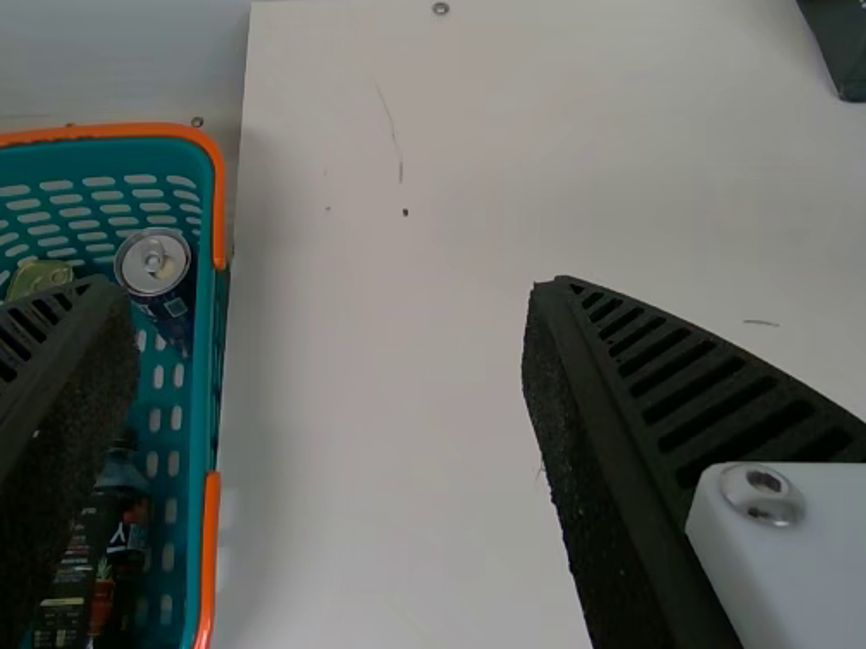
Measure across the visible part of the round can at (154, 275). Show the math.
True span ≈ 7.0 cm
Endpoints: (154, 229), (154, 324)
Span in the image = 324 - 229 = 95 px
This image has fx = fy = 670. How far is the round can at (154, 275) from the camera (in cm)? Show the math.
Distance from the camera = focal length × true span / span in the image = 670 × 7.0 / 95 = 49.4 cm
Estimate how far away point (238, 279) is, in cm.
48.1
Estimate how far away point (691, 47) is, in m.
0.56
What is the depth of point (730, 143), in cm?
52.0
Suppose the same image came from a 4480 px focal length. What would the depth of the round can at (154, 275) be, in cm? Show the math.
Distance from the camera = focal length × true span / span in the image = 4480 × 7.0 / 95 = 330.1 cm
